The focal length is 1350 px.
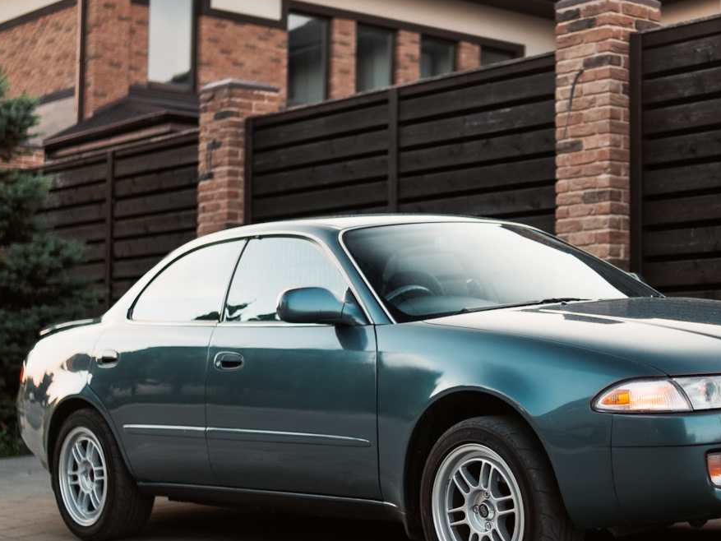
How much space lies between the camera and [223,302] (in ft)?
22.1

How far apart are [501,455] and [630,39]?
551 centimetres

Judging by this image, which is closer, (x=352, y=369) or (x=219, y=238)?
(x=352, y=369)

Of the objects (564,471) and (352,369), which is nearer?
(564,471)

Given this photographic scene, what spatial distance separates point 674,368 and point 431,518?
121 cm

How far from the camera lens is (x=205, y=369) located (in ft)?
21.5

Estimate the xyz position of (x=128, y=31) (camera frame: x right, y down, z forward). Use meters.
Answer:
(-3.72, -3.85, 22.22)

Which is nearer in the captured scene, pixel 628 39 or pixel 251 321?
pixel 251 321

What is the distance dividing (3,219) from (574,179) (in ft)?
19.5

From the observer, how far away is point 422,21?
26.0 m

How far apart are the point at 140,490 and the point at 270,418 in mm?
1342

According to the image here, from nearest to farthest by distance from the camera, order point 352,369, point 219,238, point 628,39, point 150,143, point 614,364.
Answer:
point 614,364, point 352,369, point 219,238, point 628,39, point 150,143

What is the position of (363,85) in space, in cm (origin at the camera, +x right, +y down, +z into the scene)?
(8, -349, 2557)

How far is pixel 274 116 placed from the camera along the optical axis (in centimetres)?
1339

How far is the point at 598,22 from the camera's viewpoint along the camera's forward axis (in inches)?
385

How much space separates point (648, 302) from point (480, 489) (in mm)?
1291

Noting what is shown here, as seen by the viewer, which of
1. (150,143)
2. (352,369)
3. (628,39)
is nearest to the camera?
(352,369)

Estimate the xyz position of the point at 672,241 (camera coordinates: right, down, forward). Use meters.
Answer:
(2.21, -0.21, 9.42)

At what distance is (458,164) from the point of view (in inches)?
443

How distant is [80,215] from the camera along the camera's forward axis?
16.3 m

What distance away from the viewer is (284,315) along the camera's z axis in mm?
5849

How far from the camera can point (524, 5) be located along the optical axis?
2730 centimetres

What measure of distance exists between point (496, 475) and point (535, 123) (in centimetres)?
574
